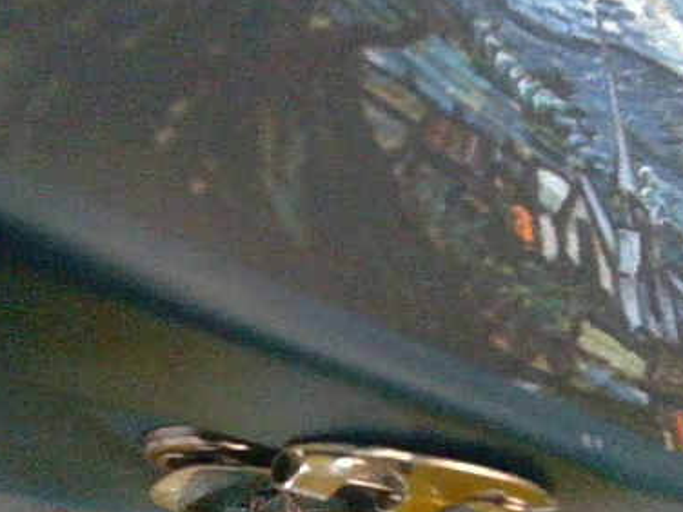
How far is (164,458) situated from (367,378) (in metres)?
0.022

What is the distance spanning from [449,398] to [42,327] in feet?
0.074

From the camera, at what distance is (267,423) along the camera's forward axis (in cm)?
4.4

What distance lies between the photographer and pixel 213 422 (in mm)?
45

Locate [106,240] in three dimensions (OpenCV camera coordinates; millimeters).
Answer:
(-10, -1, 30)

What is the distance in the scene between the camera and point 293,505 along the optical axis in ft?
0.181

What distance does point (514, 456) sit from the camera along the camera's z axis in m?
0.048

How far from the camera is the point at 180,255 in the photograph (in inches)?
1.26

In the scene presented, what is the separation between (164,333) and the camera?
3.4 cm

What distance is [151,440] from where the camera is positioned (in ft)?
0.161

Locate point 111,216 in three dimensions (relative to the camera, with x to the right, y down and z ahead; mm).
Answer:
(-10, -2, 30)

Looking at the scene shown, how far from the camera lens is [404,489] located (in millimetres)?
51

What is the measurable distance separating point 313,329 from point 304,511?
0.086 feet

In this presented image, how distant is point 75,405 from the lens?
44mm

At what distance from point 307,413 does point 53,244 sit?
0.019m

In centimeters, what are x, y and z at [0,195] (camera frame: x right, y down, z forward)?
(-1.4, -0.2, 2.7)
